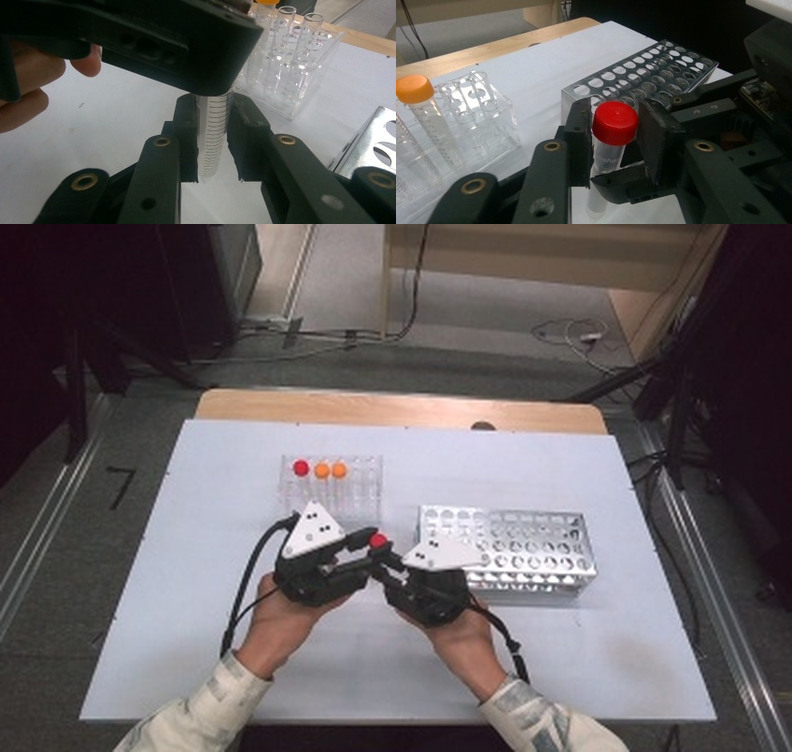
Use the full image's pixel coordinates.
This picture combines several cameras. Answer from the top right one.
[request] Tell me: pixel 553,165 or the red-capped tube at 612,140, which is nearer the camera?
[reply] It looks like pixel 553,165 is nearer.
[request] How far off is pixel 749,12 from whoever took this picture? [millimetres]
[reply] Maybe 787 millimetres.
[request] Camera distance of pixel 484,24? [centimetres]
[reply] It's roughly 202.8 centimetres from the lens.
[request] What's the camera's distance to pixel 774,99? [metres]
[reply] Roughly 0.109 metres.
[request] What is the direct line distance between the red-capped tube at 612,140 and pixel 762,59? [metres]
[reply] It's about 0.093 metres.
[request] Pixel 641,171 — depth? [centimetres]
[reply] Estimated at 10.8 centimetres.
